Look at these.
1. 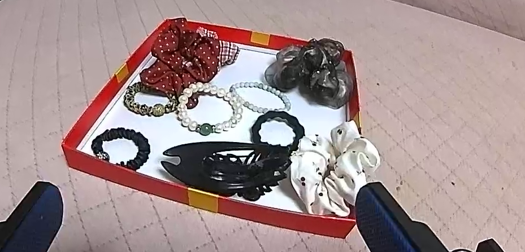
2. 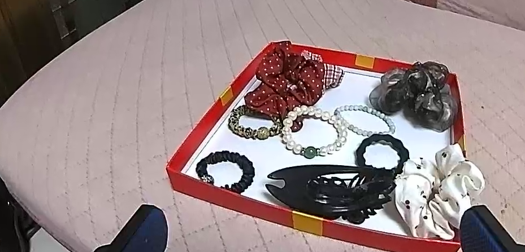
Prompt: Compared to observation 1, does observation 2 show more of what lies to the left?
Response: yes

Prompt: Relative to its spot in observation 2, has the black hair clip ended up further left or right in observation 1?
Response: left

